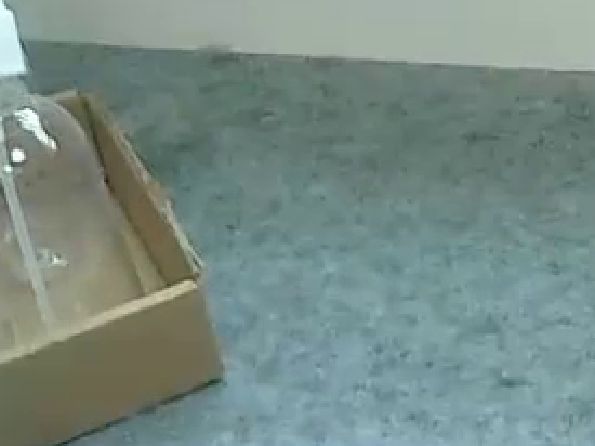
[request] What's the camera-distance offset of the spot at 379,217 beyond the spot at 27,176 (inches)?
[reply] The spot at 379,217 is more remote from the camera than the spot at 27,176 by 3.8 inches.
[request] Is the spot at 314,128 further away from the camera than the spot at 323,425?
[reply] yes
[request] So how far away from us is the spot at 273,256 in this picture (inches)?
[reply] The depth of the spot at 273,256 is 14.9 inches.
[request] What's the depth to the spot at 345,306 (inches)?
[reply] Along the camera's viewing axis, the spot at 345,306 is 13.7 inches out.
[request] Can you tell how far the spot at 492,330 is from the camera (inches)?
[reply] The spot at 492,330 lies at roughly 12.8 inches from the camera.
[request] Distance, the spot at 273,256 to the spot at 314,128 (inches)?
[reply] The distance from the spot at 273,256 to the spot at 314,128 is 3.7 inches.
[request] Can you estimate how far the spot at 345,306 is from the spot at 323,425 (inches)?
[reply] The vector from the spot at 323,425 to the spot at 345,306 has a length of 2.3 inches.
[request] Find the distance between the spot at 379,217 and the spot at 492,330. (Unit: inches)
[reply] The spot at 379,217 and the spot at 492,330 sit about 3.2 inches from each other.
